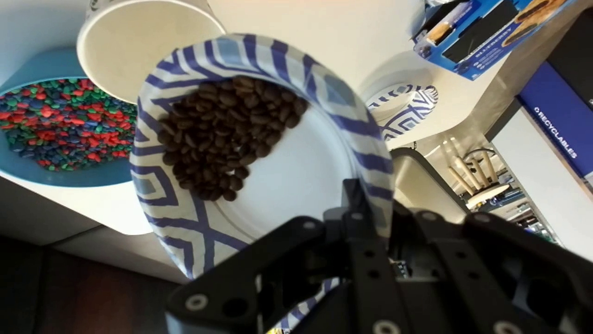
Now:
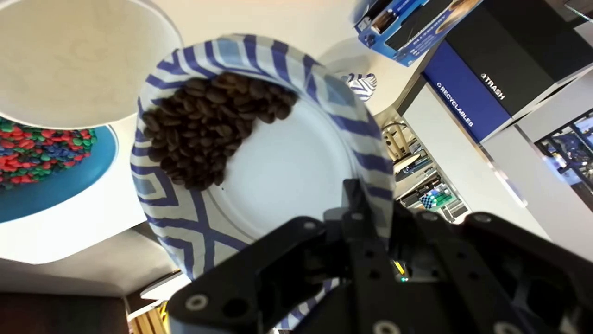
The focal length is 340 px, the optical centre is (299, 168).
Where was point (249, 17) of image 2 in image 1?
[307, 28]
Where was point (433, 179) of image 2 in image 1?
[528, 217]
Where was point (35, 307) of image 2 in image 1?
[124, 281]
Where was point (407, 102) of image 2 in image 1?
[498, 127]
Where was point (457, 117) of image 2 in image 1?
[558, 146]
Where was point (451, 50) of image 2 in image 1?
[553, 72]
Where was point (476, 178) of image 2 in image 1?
[578, 218]
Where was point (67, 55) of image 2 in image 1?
[154, 52]
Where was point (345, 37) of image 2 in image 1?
[405, 50]
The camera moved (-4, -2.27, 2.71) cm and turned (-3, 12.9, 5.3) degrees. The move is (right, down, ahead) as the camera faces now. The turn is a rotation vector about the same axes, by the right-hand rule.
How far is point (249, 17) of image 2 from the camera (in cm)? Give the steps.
In image 1: (307, 28)
Lens distortion: small
With the camera's turn undone = (307, 28) rotated by (3, -12.9, -5.3) degrees = (214, 6)
Parallax in x = 214 - 249 = -35 px
Pixels from centre = 214 - 299 = -85 px
Depth = (focal length × move right - pixels from centre × move ahead) / parallax = (340 × (-4) - (-85) × 2.71) / (-35) = (-1360 - (-230.35)) / (-35) = -1129.65 / (-35) = 32.3 cm
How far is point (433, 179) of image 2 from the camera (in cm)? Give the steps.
In image 1: (528, 217)
Lens distortion: small
With the camera's turn undone = (528, 217) rotated by (3, -12.9, -5.3) degrees = (432, 179)
Parallax in x = 432 - 433 = -1 px, too small to triangulate
Estimated depth ≈ 408.1 cm
